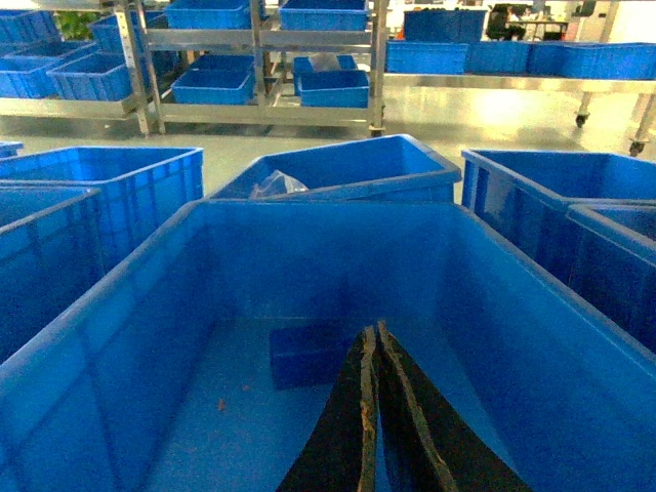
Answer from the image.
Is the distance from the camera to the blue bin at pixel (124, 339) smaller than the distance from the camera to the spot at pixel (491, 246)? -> Yes.
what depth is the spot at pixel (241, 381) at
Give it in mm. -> 425 mm.
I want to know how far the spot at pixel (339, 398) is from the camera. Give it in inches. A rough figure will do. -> 3 in.
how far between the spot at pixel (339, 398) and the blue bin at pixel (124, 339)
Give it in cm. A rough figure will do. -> 26 cm.
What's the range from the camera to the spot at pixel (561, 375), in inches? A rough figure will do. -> 11 in.
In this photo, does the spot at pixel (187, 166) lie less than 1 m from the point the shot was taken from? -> Yes.
